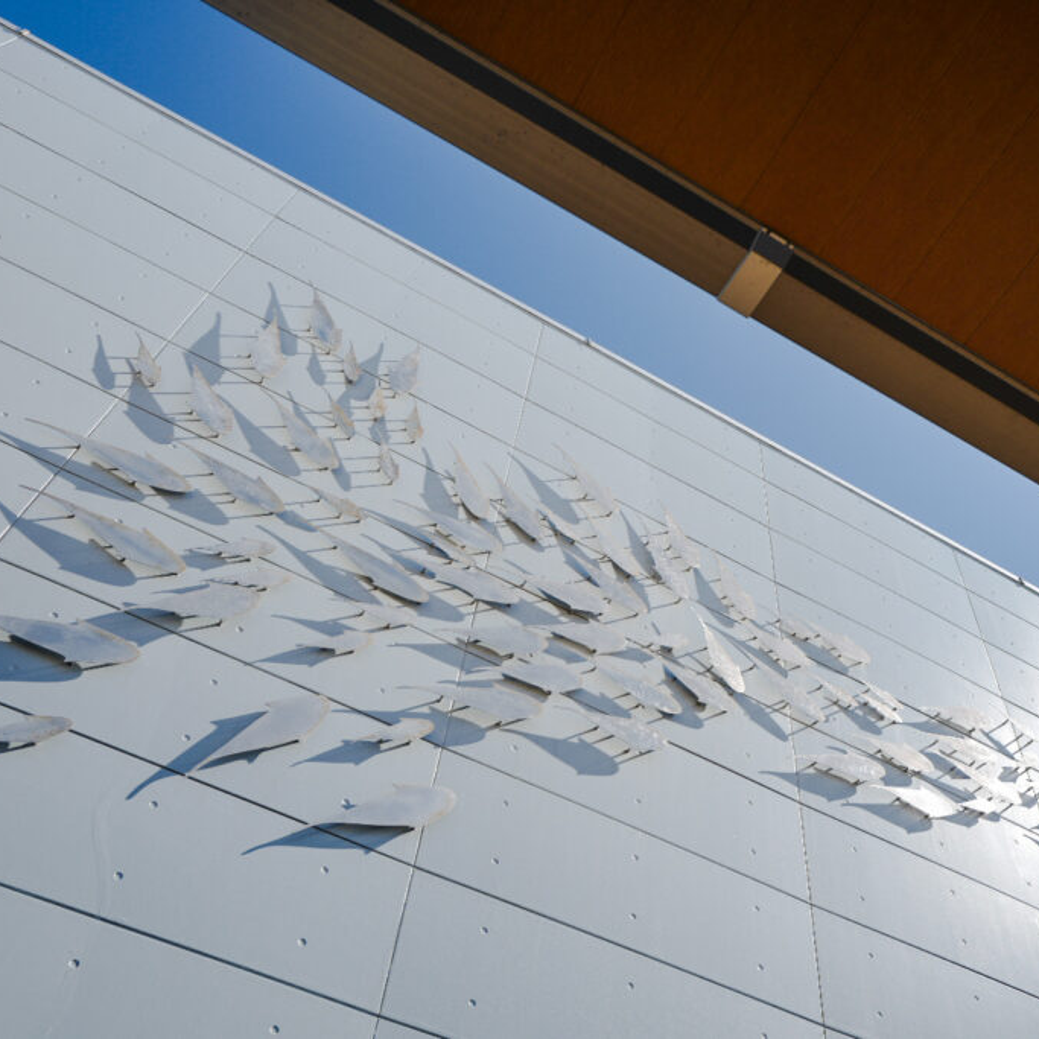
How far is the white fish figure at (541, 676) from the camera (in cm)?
446.1
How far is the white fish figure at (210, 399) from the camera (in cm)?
466.4
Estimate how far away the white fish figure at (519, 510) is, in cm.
541.8
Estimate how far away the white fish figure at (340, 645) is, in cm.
399.6
